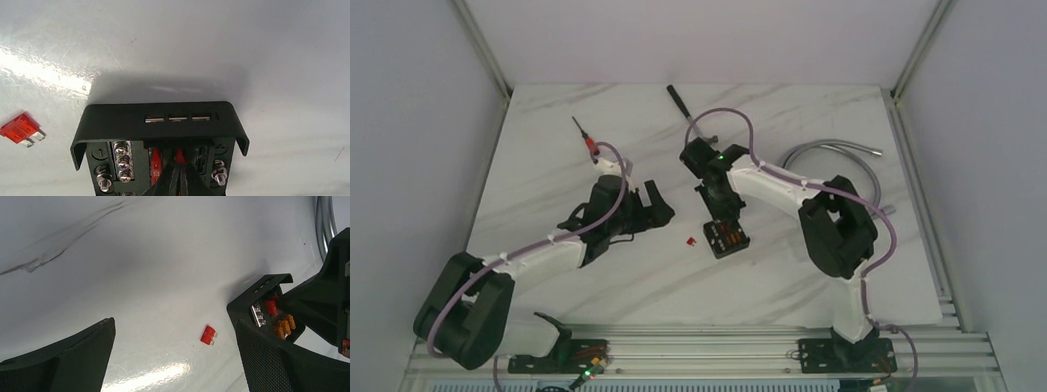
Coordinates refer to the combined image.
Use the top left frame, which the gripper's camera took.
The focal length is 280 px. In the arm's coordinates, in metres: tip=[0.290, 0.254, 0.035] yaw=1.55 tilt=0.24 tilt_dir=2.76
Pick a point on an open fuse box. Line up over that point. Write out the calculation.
Open fuse box: at (161, 132)
Going straight down, the gripper lands at: (171, 132)
Error right in the image ≈ -0.005 m
Error up in the image ≈ 0.021 m
Image right, in the arm's axes = (cos(yaw), sin(yaw)) = (cos(1.55), sin(1.55)) = (0.021, 1.000)
Image up, in the arm's axes = (-sin(yaw), cos(yaw)) = (-1.000, 0.021)
Move = error right × image right + error up × image up = -0.005 × (0.021, 1.000) + 0.021 × (-1.000, 0.021) = (-0.021, -0.005) m
New position = tip + move = (0.290, 0.254) + (-0.021, -0.005) = (0.269, 0.249) m
Distance to move = √((-0.021)² + (-0.005)²) = 0.022 m
Already lined up (within 0.02 m)? 0.022 ≥ 0.02, so no
